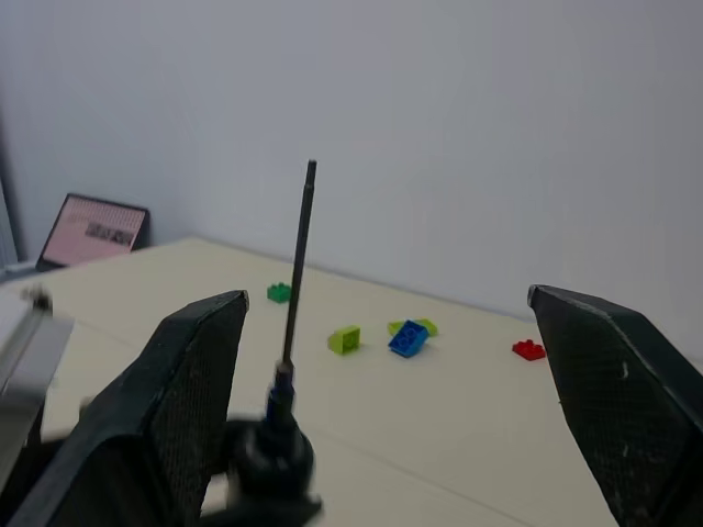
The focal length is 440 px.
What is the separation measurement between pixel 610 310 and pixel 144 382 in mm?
78

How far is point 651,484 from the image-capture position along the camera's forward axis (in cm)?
6.2

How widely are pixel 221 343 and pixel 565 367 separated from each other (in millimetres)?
69

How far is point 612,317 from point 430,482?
1.190 feet

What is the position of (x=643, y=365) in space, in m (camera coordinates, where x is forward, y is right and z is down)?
(0.064, 0.047, 0.014)

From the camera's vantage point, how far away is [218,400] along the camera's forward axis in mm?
84

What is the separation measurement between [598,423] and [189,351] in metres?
0.071

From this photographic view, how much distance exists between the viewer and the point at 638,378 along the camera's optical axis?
0.065 metres

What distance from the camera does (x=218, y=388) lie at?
8.4 centimetres

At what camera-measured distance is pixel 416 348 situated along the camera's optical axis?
588 mm

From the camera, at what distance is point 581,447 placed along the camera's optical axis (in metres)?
0.080

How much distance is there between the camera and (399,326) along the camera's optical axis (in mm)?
661

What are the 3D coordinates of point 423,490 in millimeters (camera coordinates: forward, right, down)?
(377, 78, 189)

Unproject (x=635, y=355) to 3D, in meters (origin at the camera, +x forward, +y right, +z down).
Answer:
(0.066, 0.047, 0.012)

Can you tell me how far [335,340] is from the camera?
568 mm

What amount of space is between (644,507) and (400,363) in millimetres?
508

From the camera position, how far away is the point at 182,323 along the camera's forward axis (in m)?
0.075
